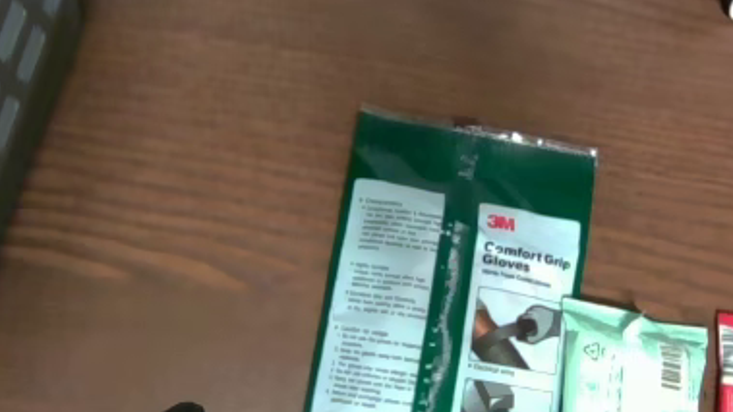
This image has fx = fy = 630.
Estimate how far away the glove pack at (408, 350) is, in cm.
32.6
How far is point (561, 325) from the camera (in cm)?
33.7
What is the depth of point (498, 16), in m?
0.388
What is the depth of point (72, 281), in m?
0.321
